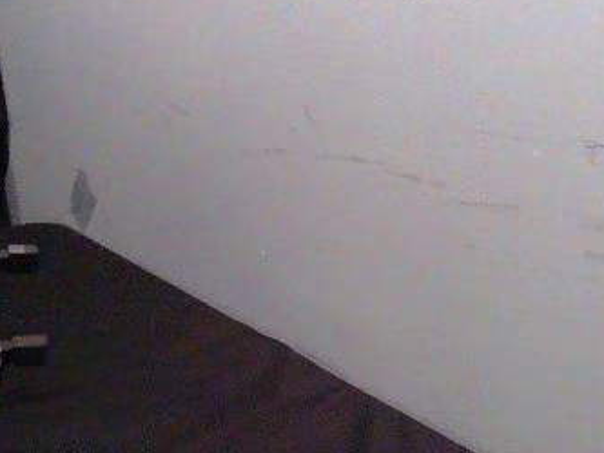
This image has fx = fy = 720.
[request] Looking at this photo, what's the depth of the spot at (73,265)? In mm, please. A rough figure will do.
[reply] ~789 mm.
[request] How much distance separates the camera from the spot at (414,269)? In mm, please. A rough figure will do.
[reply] ~510 mm.
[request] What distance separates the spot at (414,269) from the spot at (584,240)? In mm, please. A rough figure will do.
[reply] ~127 mm.
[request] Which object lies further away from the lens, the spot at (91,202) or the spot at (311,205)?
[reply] The spot at (91,202).
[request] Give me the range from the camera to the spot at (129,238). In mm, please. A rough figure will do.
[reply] ~809 mm.
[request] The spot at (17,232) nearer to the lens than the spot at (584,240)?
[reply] No.
